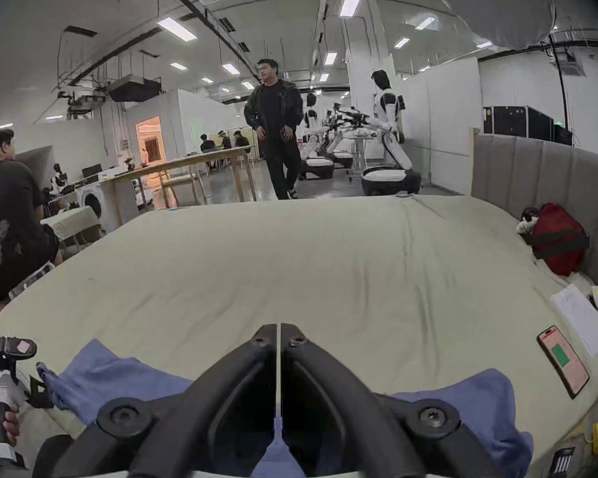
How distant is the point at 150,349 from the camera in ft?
0.98

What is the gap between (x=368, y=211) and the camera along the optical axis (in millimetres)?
869

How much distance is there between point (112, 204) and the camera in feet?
6.46

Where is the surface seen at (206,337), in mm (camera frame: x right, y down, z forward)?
(-158, 173, 338)

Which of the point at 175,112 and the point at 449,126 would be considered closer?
the point at 449,126

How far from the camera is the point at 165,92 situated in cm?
514.2

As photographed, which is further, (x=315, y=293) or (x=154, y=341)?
(x=315, y=293)

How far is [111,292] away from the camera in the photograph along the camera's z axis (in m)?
0.44

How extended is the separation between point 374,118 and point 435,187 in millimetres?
1560

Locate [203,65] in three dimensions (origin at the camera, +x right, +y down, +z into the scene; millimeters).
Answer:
(-3142, -6030, 5569)

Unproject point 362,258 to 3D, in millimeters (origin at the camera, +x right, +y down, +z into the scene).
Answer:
(161, 50, 551)

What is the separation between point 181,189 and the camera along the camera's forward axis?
147.28 inches

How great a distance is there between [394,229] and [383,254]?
18.3cm

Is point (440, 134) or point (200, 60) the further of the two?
point (200, 60)

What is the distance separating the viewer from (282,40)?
5.82m

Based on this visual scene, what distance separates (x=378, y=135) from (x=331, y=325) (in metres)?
2.58

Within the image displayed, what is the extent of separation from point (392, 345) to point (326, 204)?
2.496 ft

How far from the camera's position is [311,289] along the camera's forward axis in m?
0.46

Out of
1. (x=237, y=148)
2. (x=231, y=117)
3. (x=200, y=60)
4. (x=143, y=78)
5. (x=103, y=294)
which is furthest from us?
(x=231, y=117)

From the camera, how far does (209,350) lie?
313 millimetres

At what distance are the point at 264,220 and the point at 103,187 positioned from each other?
7.778 ft

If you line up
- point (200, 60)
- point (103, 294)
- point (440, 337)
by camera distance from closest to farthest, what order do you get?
point (440, 337)
point (103, 294)
point (200, 60)

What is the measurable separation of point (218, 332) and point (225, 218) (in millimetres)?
670
